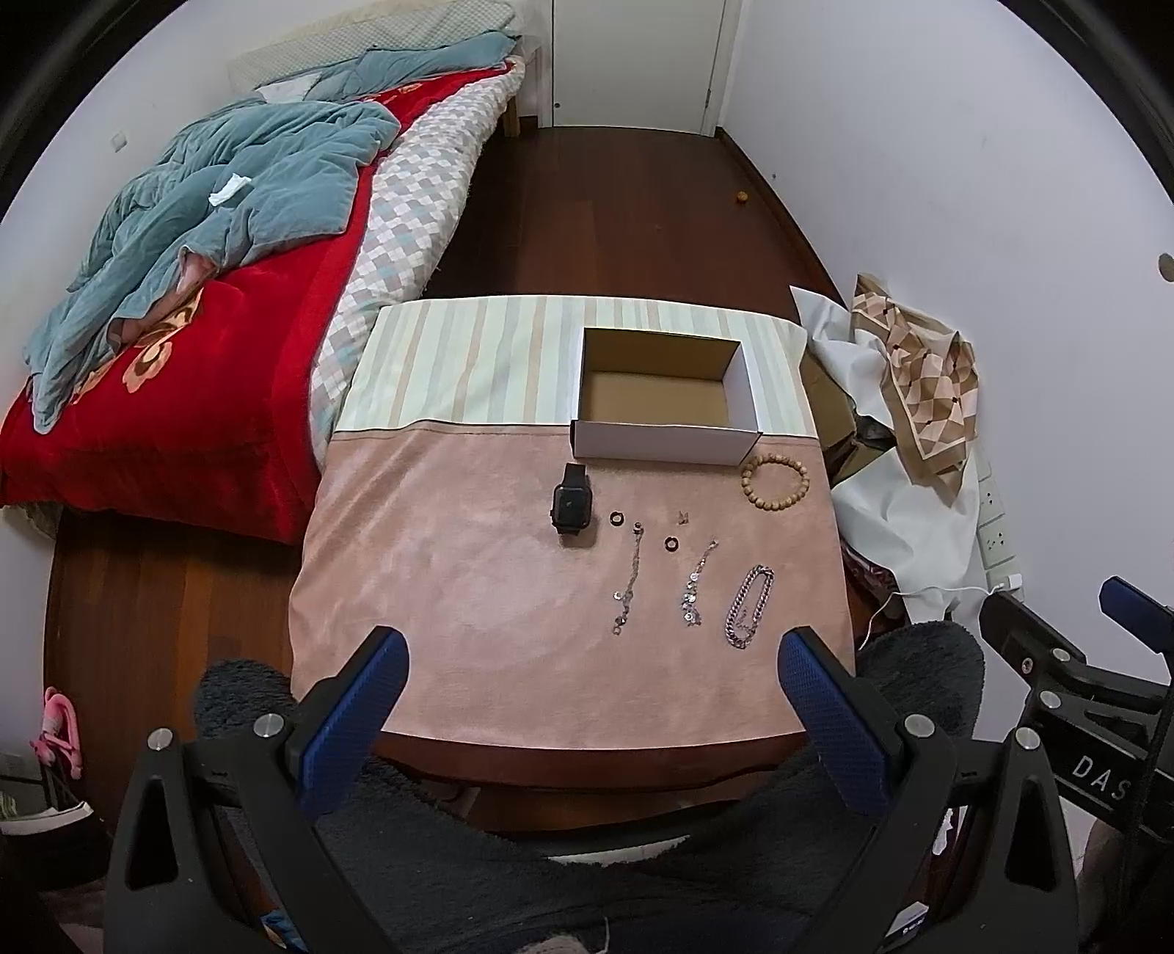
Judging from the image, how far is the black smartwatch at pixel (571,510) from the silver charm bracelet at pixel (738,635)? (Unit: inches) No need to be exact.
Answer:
About 8 inches
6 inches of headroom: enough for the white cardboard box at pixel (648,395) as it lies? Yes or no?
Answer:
Yes
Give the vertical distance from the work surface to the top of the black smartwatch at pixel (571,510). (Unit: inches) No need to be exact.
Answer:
About 2 inches
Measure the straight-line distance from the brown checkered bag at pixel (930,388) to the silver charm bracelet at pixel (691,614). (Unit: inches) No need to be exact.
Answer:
About 29 inches
